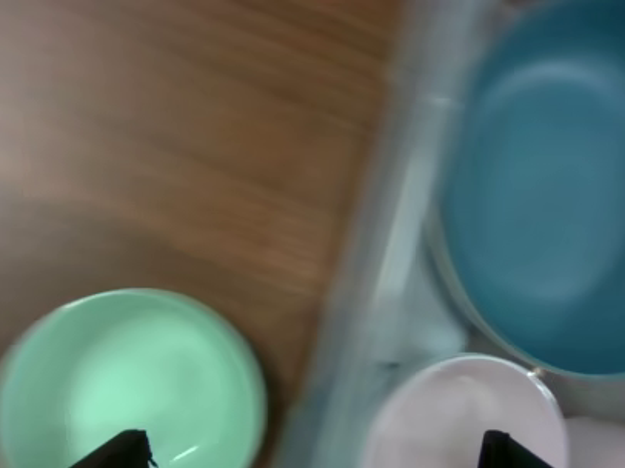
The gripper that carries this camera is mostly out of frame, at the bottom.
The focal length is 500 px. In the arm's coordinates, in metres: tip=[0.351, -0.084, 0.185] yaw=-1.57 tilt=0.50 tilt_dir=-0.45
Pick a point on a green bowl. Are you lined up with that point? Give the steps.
Green bowl: at (134, 361)
Where the gripper would land: (237, 334)
Error right in the picture ≈ -0.055 m
Error up in the picture ≈ -0.013 m
Picture right, in the arm's axes = (cos(yaw), sin(yaw)) = (cos(-1.57), sin(-1.57)) = (0.001, -1.000)
Picture up, in the arm's axes = (-sin(yaw), cos(yaw)) = (1.000, 0.001)
Move = error right × picture right + error up × picture up = -0.055 × (0.001, -1.000) + (-0.013) × (1.000, 0.001) = (-0.013, 0.055) m
Target = tip + move = (0.351, -0.084) + (-0.013, 0.055) = (0.338, -0.029) m
Length of the move = √((-0.013)² + 0.055²) = 0.057 m
Lined up (within 0.02 m)? 0.057 ≥ 0.02, so no
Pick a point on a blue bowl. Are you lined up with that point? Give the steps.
Blue bowl: at (602, 222)
Where the gripper would land: (237, 334)
Error right in the picture ≈ 0.221 m
Error up in the picture ≈ 0.069 m
Picture right, in the arm's axes = (cos(yaw), sin(yaw)) = (cos(-1.57), sin(-1.57)) = (0.001, -1.000)
Picture up, in the arm's axes = (-sin(yaw), cos(yaw)) = (1.000, 0.001)
Move = error right × picture right + error up × picture up = 0.221 × (0.001, -1.000) + 0.069 × (1.000, 0.001) = (0.069, -0.221) m
Target = tip + move = (0.351, -0.084) + (0.069, -0.221) = (0.420, -0.305) m
Length of the move = √(0.069² + (-0.221)²) = 0.232 m
Lined up (within 0.02 m)? 0.232 ≥ 0.02, so no
